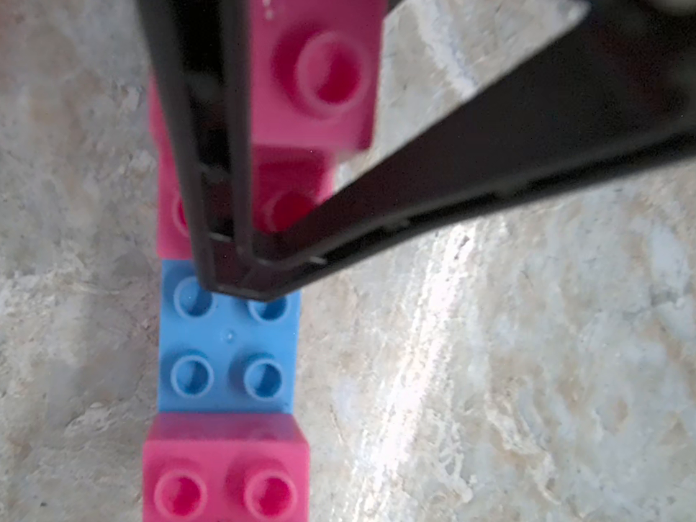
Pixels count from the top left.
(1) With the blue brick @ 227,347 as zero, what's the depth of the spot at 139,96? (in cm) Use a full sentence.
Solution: The depth of the spot at 139,96 exceeds that of the blue brick @ 227,347 by 3.2 cm.
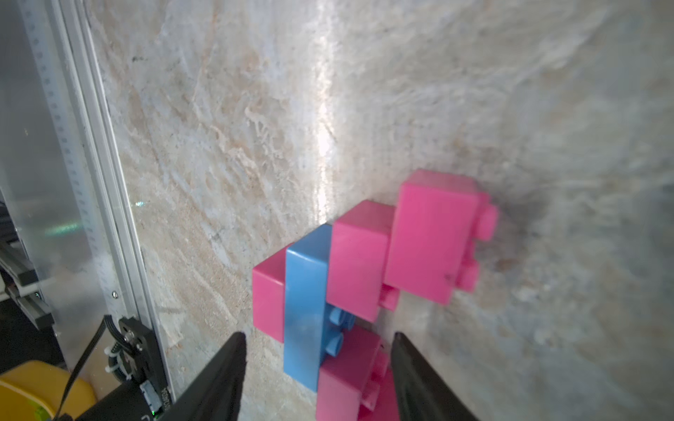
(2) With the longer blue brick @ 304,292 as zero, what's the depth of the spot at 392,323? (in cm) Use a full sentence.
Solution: The depth of the spot at 392,323 exceeds that of the longer blue brick @ 304,292 by 2.2 cm.
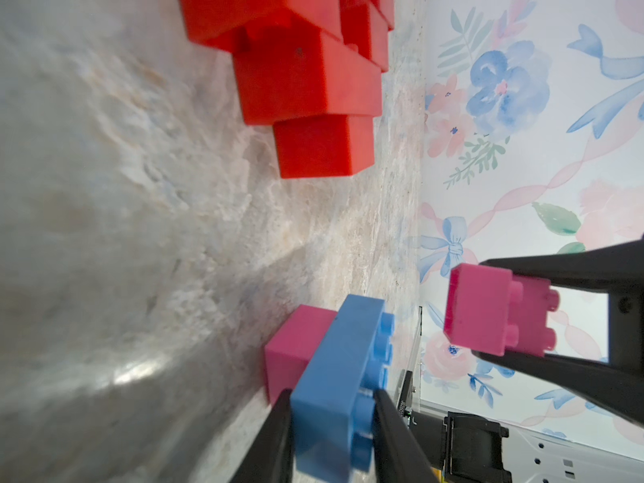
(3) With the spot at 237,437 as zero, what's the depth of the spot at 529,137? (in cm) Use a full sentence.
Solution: The depth of the spot at 529,137 exceeds that of the spot at 237,437 by 39.1 cm.
